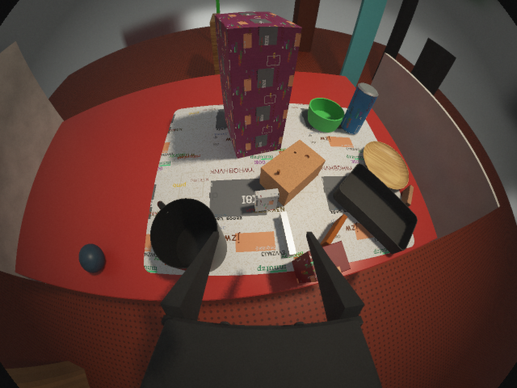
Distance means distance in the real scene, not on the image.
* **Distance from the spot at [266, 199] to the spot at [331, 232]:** 5 inches
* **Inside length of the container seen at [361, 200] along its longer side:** 7 inches
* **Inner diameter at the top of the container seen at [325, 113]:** 3 inches
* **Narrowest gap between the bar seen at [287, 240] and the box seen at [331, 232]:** 2 inches
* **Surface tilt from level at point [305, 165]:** 0 degrees
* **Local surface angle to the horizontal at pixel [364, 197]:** 0 degrees
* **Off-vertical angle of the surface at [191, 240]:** 90 degrees
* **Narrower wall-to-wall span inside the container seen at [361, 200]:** 4 inches
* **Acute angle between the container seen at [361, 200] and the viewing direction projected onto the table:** 48 degrees
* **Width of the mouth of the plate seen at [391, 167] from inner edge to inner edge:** 5 inches
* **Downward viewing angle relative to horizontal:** 63 degrees
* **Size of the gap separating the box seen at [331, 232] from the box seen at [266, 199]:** 4 inches
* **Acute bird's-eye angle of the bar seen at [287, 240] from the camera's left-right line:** 80 degrees
